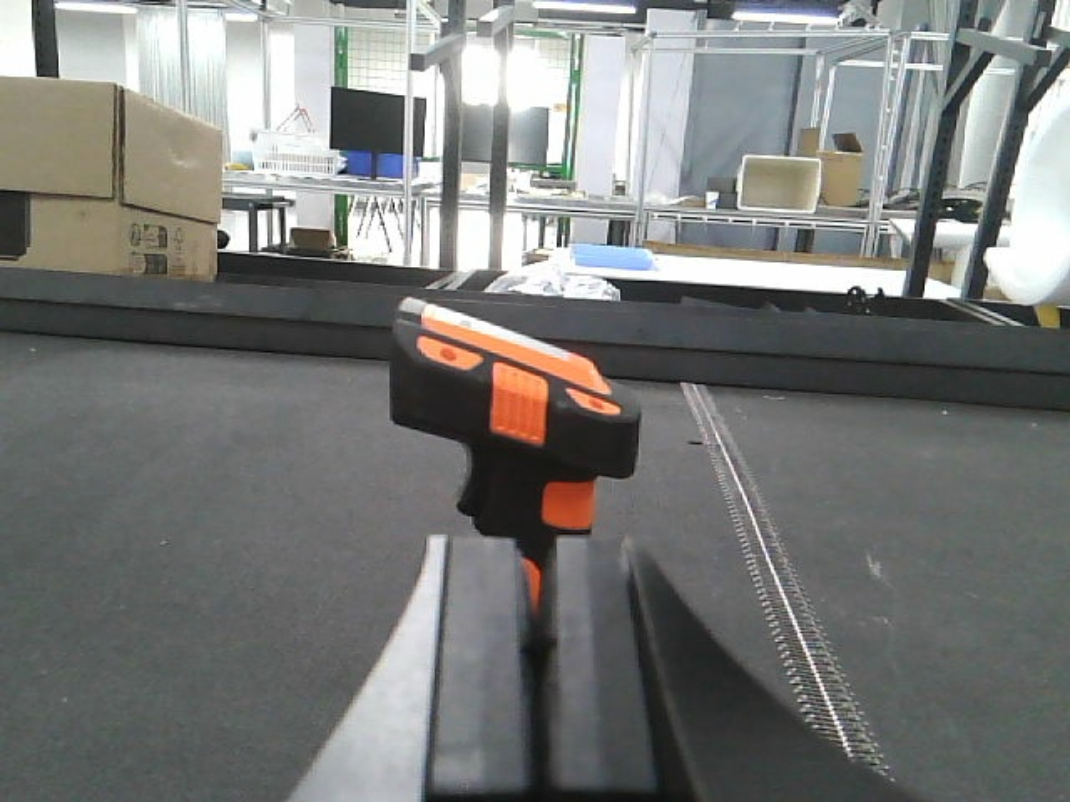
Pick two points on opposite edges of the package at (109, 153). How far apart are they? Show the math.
Real size ≈ 21.0 cm
Edges: (102, 271), (114, 86)
Apparent size = √((114 − 102)² + (271 − 86)²) = 185 px
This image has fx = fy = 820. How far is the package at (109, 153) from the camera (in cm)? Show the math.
Distance from the camera = focal length × real size ÷ apparent size = 820 × 21.0 ÷ 185 = 93.1 cm
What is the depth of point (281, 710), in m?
0.357
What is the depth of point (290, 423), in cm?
72.1
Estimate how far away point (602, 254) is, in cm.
222.9
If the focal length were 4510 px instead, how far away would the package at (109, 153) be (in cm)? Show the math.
Distance from the camera = focal length × real size ÷ apparent size = 4510 × 21.0 ÷ 185 = 511.9 cm
